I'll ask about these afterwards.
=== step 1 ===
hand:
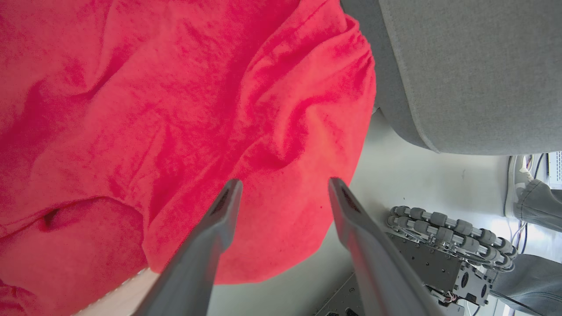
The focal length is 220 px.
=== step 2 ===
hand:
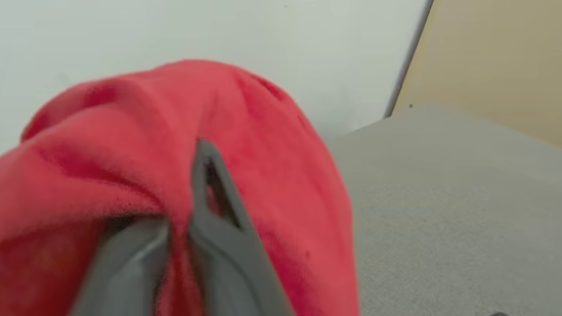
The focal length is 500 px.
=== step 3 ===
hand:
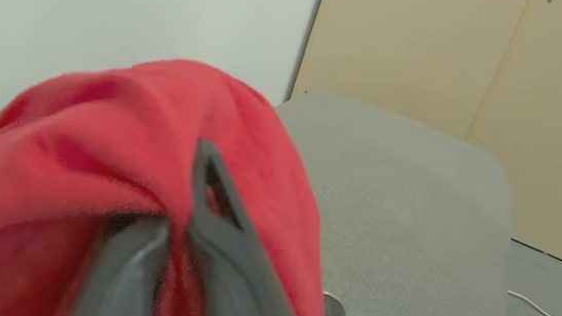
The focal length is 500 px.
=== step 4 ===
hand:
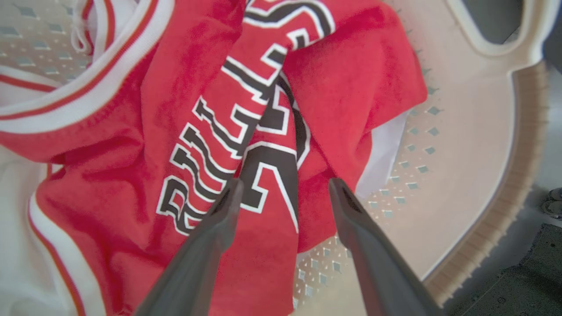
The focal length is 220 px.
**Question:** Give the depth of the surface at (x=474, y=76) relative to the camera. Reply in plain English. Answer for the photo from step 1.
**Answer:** 0.224 m or so.

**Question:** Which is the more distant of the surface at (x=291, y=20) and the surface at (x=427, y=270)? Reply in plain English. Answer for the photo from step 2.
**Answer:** The surface at (x=291, y=20) lies farther out.

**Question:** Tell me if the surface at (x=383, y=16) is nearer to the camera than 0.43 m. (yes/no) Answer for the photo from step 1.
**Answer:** yes

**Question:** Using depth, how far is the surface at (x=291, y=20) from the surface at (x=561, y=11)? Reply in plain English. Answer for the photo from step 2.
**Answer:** ~0.931 m

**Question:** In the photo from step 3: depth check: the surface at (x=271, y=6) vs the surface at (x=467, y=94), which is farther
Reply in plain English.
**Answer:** It's the surface at (x=467, y=94).

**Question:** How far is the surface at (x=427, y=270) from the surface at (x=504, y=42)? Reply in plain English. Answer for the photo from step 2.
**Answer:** Close to 1.223 m.

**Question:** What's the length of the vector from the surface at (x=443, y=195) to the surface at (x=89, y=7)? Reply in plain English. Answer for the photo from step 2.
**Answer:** Around 0.625 m.

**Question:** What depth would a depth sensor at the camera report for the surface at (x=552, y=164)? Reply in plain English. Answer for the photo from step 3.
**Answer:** About 1.732 m from the camera.

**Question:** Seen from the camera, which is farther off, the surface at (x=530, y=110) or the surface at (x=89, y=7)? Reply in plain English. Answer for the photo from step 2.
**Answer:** The surface at (x=530, y=110) is further away.

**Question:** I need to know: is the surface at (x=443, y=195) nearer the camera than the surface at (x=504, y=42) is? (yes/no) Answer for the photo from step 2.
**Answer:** yes

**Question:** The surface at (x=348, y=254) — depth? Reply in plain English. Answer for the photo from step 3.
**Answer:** The depth is 0.691 m.

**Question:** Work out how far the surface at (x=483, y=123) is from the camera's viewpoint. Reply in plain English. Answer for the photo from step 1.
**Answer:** Somewhere near 0.250 m.

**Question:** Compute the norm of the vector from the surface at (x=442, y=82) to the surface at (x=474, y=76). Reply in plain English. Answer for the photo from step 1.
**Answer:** It comes to 0.031 m.

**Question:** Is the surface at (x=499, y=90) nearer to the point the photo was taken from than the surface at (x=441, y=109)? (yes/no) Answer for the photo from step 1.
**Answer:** yes

